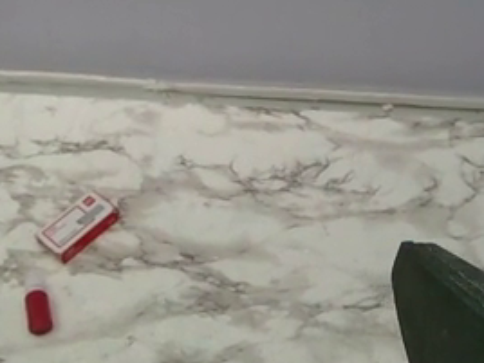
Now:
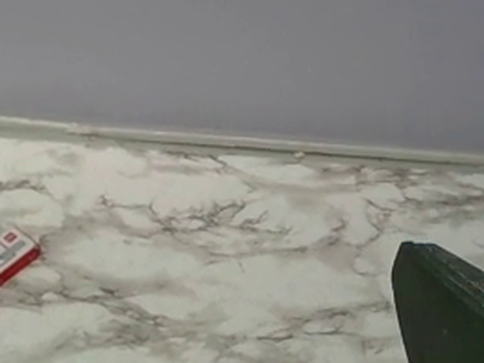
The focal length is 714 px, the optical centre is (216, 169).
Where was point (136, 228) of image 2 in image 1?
[216, 190]
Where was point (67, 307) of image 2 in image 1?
[147, 273]
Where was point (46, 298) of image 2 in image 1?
[125, 264]
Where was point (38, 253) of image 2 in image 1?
[117, 217]
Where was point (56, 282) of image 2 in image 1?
[136, 247]
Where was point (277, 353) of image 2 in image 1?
[364, 322]
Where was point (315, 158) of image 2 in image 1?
[405, 110]
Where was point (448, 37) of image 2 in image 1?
out of view
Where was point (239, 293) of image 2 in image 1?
[323, 258]
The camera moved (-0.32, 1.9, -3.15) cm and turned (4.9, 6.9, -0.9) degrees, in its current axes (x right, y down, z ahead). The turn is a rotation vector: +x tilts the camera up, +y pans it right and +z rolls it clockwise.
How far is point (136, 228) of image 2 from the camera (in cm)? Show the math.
Match in image 1: (216, 190)
Lens distortion: small
Without the rotation = (216, 190) rotated by (-4.9, -6.9, 0.9) degrees = (128, 251)
Shift in y = 251 - 228 = 23 px
Pixels from centre = 251 - 169 = 82 px
Depth = (focal length × move down - pixels from centre × move ahead) / shift = (714 × 1.9 - 82 × (-3.15)) / 23 = (1356.6 - (-258.3)) / 23 = 1614.9 / 23 = 70.2 cm
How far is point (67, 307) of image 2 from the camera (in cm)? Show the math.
Match in image 1: (147, 273)
Lens distortion: small
Without the rotation = (147, 273) rotated by (-4.9, -6.9, 0.9) degrees = (55, 337)
Shift in y = 337 - 307 = 30 px
Pixels from centre = 337 - 169 = 168 px
Depth = (focal length × move down - pixels from centre × move ahead) / shift = (714 × 1.9 - 168 × (-3.15)) / 30 = (1356.6 - (-529.2)) / 30 = 1885.8 / 30 = 62.9 cm
